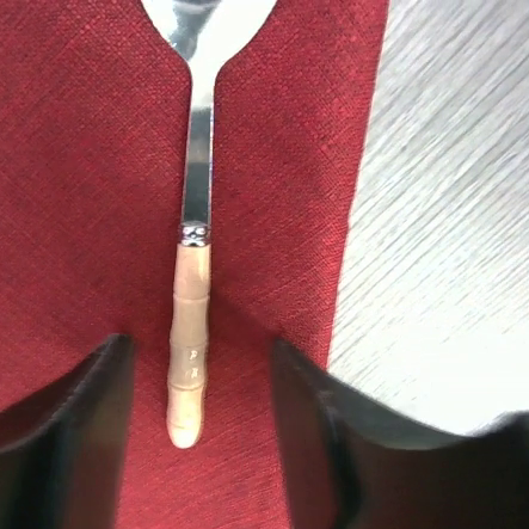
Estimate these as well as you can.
(1) gripper axis vs the spoon: inside 3 centimetres?
(A) No
(B) Yes
Solution: A
(2) The gripper tips — how far from the cloth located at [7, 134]?
(A) 3.7 centimetres
(B) 8.1 centimetres
Solution: B
(3) Along the line the hand is pointing, how far ahead of the fingertips does the spoon lie?
(A) 3.6 centimetres
(B) 5.6 centimetres
(C) 8.6 centimetres
(D) 13.2 centimetres
Solution: A
